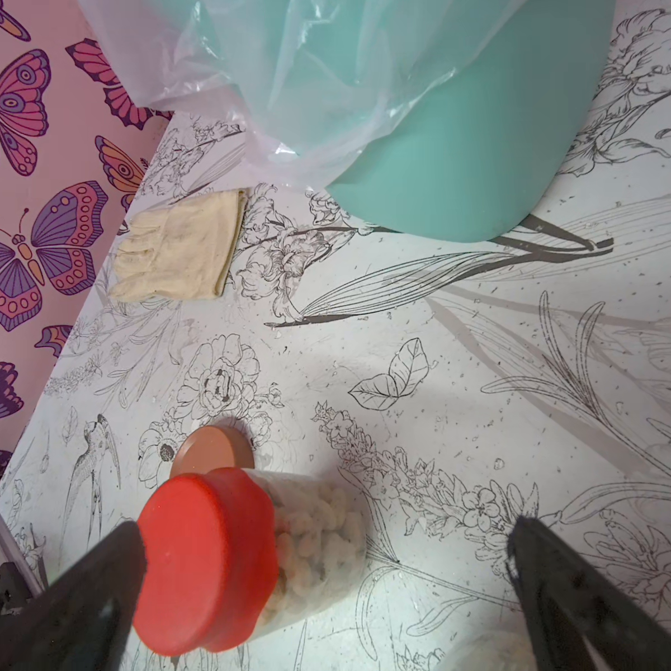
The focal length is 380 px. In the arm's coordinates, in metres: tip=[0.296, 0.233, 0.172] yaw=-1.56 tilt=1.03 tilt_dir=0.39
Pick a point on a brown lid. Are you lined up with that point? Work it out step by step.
Brown lid: pixel (214, 448)
Going straight down, the gripper lands at: (475, 537)
Error right in the picture: about -0.200 m
Error up in the picture: about 0.059 m
Picture right, in the arm's axes = (cos(yaw), sin(yaw)) = (cos(-1.56), sin(-1.56)) = (0.011, -1.000)
Picture up, in the arm's axes = (-sin(yaw), cos(yaw)) = (1.000, 0.011)
Move = error right * picture right + error up * picture up = -0.200 * (0.011, -1.000) + 0.059 * (1.000, 0.011) = (0.057, 0.201) m
Goal = tip + move = (0.296, 0.233) + (0.057, 0.201) = (0.353, 0.434) m
Distance to move = sqrt(0.057^2 + 0.201^2) = 0.209 m
Lined up (within 0.02 m)? 0.209 >= 0.02, so no
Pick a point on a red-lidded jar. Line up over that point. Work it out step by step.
Red-lidded jar: pixel (255, 539)
Going straight down, the gripper lands at: (475, 537)
Error right in the picture: about -0.066 m
Error up in the picture: about -0.001 m
Picture right, in the arm's axes = (cos(yaw), sin(yaw)) = (cos(-1.56), sin(-1.56)) = (0.011, -1.000)
Picture up, in the arm's axes = (-sin(yaw), cos(yaw)) = (1.000, 0.011)
Move = error right * picture right + error up * picture up = -0.066 * (0.011, -1.000) + (-0.001) * (1.000, 0.011) = (-0.002, 0.066) m
Goal = tip + move = (0.296, 0.233) + (-0.002, 0.066) = (0.294, 0.299) m
Distance to move = sqrt((-0.002)^2 + 0.066^2) = 0.066 m
Already lined up (within 0.02 m)? 0.066 >= 0.02, so no
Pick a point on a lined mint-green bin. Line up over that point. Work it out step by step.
Lined mint-green bin: pixel (449, 180)
Going straight down, the gripper lands at: (475, 537)
Error right in the picture: about 0.031 m (as if seen from straight overhead; perspective puts the point's pixel left of the landing spot)
Error up in the picture: about 0.172 m
Picture right, in the arm's axes = (cos(yaw), sin(yaw)) = (cos(-1.56), sin(-1.56)) = (0.011, -1.000)
Picture up, in the arm's axes = (-sin(yaw), cos(yaw)) = (1.000, 0.011)
Move = error right * picture right + error up * picture up = 0.031 * (0.011, -1.000) + 0.172 * (1.000, 0.011) = (0.172, -0.029) m
Goal = tip + move = (0.296, 0.233) + (0.172, -0.029) = (0.468, 0.204) m
Distance to move = sqrt(0.172^2 + (-0.029)^2) = 0.174 m
Already lined up (within 0.02 m)? 0.174 >= 0.02, so no
